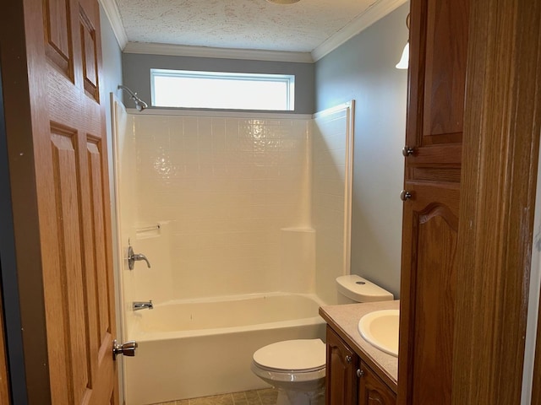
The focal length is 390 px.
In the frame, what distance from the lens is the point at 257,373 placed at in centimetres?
219

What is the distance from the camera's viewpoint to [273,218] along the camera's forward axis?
3510 mm

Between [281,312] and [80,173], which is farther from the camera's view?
[281,312]

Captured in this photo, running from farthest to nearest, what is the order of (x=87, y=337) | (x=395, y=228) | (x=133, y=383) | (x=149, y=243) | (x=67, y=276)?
(x=149, y=243), (x=133, y=383), (x=395, y=228), (x=87, y=337), (x=67, y=276)

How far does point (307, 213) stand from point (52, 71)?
9.81 ft

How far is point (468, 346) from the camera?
2.23 feet

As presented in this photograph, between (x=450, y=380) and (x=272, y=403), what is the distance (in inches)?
82.7

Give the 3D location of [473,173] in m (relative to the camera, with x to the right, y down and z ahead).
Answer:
(0.35, -0.05, 0.66)

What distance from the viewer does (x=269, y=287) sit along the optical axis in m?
3.56

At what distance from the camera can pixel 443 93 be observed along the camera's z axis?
2.63ft

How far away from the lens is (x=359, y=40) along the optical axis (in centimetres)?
253

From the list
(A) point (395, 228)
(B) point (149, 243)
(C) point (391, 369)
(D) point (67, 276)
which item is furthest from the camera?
(B) point (149, 243)

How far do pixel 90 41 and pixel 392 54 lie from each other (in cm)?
166

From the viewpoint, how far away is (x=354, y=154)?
2662 mm

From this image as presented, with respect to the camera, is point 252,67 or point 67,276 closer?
point 67,276

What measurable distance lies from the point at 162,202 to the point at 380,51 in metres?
2.05

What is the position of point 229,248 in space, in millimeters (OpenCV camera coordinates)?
(-365, 410, 3439)

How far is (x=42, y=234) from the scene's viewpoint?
61 centimetres

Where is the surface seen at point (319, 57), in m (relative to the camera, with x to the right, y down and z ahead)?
(0.41, -1.21, 3.21)

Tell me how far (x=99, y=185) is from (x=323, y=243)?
2376 mm

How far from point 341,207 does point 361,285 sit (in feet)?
2.42

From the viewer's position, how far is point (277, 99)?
346 cm

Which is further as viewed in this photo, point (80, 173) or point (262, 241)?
point (262, 241)
